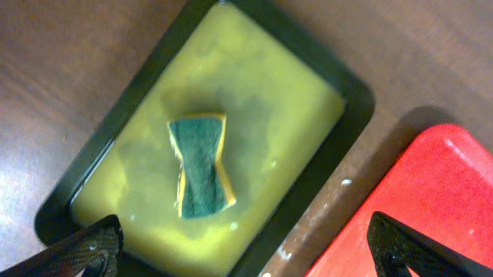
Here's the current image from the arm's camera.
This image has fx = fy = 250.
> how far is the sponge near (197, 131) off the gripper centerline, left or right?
The horizontal offset in the image from the tool tip to the sponge is 0.043m to the left.
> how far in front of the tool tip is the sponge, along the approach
The fingertips would draw level with the sponge after a forward move of 0.128m.
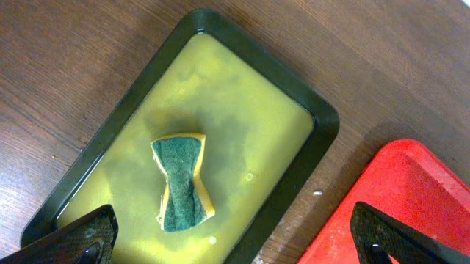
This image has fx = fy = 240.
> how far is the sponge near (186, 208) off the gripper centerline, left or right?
The horizontal offset in the image from the tool tip to the sponge is 0.047m to the left.
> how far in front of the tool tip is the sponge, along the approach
The fingertips would draw level with the sponge after a forward move of 0.104m.
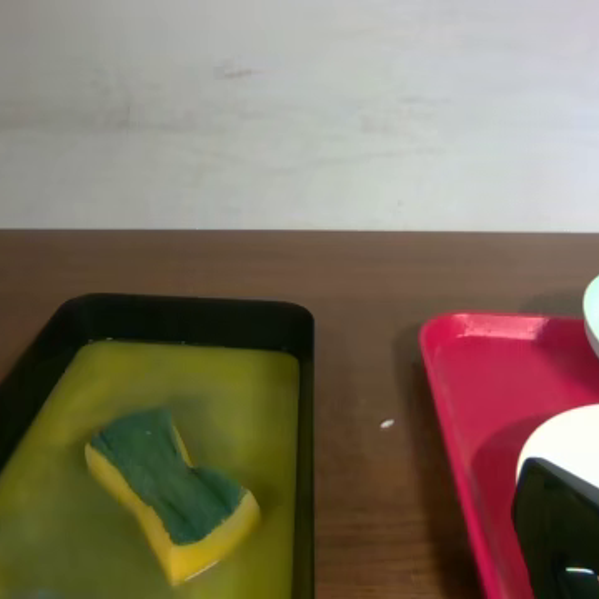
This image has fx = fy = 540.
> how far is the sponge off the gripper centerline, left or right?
The horizontal offset in the image from the tool tip to the sponge is 0.028m to the left.
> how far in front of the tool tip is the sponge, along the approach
The fingertips would draw level with the sponge after a forward move of 0.119m.
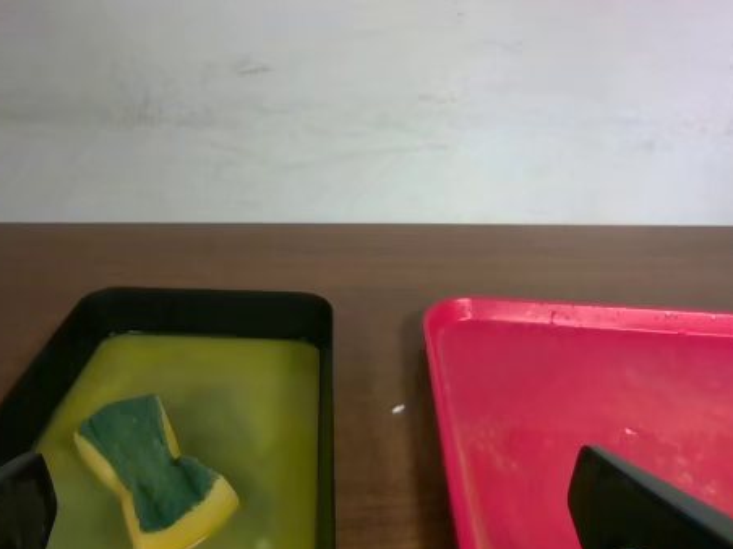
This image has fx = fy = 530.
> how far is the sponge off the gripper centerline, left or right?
The horizontal offset in the image from the tool tip to the sponge is 0.065m to the left.
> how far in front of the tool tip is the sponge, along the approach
The fingertips would draw level with the sponge after a forward move of 0.112m.
